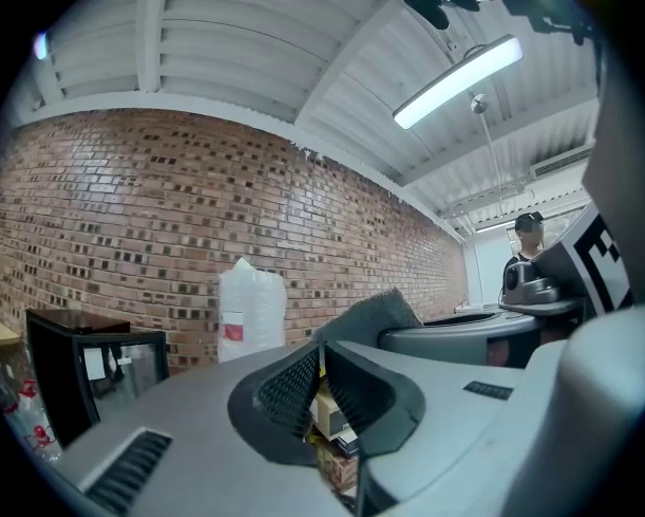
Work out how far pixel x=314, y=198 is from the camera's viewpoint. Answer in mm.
1107

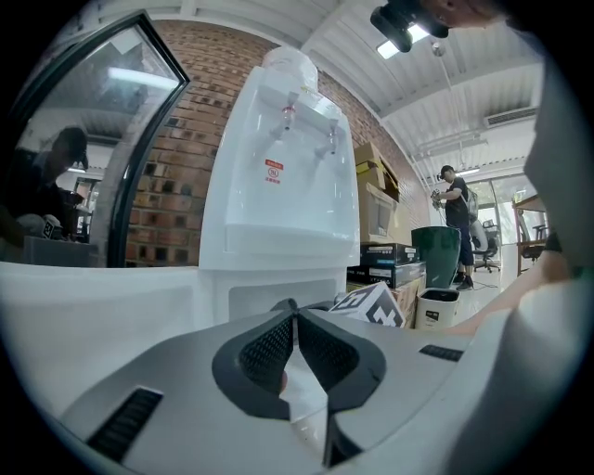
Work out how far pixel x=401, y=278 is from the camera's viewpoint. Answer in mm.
410

